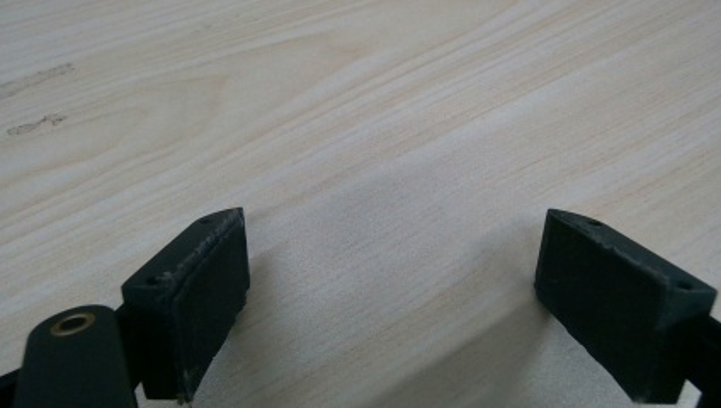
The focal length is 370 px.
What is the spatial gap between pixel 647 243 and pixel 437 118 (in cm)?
7.9

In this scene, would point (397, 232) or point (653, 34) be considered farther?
point (653, 34)

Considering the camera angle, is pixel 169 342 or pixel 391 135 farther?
pixel 391 135

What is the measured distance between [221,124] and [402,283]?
0.087 meters

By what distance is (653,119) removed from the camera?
0.136 m

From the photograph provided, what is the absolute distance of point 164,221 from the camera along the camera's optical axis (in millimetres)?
119

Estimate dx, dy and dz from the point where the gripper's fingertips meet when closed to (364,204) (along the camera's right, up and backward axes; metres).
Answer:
(-0.008, 0.007, -0.008)

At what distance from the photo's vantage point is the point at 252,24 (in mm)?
161

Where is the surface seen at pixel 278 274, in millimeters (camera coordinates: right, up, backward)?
(-25, -21, -112)

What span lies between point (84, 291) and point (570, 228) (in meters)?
0.132

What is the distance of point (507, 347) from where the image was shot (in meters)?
0.102

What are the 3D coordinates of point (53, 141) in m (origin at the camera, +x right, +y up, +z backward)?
(-0.112, 0.023, -0.134)

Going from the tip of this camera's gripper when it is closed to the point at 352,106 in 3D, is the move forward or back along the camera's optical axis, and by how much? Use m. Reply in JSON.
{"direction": "forward", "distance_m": 0.027}

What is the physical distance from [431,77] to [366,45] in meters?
0.032

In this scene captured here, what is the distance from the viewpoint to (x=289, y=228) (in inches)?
4.65

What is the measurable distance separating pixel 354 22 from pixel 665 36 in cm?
13.3

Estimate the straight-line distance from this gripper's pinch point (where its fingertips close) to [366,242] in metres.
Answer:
0.009

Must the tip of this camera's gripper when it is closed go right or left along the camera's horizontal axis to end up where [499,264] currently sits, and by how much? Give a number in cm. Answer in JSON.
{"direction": "right", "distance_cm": 3.3}

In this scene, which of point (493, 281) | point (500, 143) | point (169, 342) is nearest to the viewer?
point (169, 342)

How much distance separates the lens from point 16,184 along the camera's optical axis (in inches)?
4.96

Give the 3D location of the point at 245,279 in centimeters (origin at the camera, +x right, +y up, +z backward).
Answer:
(-3.0, -2.0, -9.8)

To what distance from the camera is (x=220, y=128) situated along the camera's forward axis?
0.446ft

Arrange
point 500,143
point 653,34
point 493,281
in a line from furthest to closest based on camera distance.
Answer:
point 653,34, point 500,143, point 493,281

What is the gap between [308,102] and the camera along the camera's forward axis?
141 millimetres

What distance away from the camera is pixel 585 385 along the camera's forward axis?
0.320 ft

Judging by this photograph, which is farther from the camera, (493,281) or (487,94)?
(487,94)

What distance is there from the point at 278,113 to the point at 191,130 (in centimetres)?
3.2
